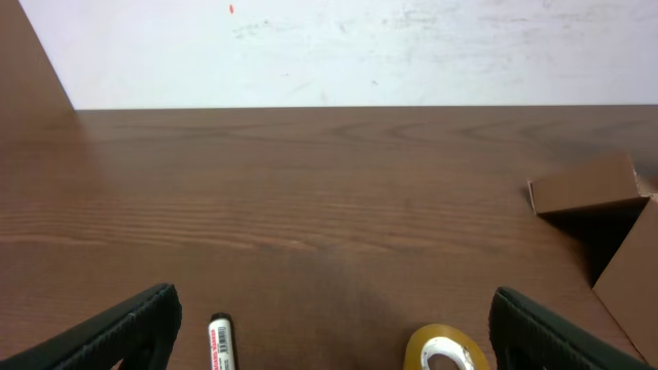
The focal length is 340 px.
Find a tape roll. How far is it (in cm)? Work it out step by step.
Pixel: (437, 339)
Edges: (407, 346), (478, 346)
Span in the image = 478 − 407 = 71 px
Real span ≈ 4.7 cm
Distance = focal length × real span ÷ span in the image = 340 × 4.7 ÷ 71 = 22.5 cm
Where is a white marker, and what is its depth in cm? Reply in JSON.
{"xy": [220, 328], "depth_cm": 25.1}
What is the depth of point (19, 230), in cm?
37.5
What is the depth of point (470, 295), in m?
0.280
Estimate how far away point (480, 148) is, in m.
0.473
